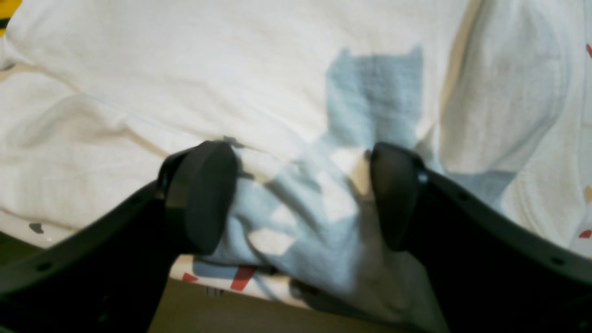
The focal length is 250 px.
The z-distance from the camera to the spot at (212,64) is 0.133 metres.
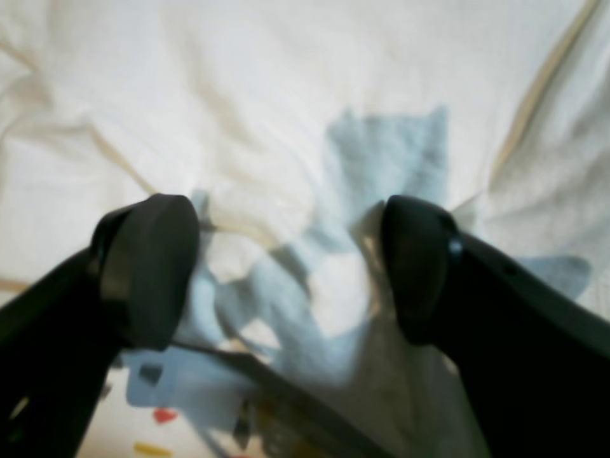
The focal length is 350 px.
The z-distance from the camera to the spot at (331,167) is 0.114 metres.
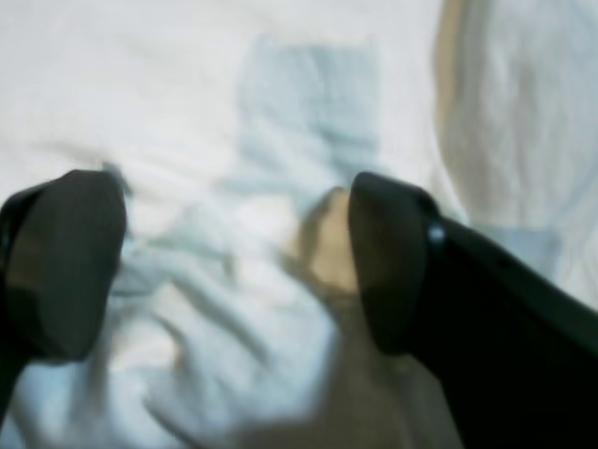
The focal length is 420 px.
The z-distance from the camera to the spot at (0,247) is 0.067 metres.
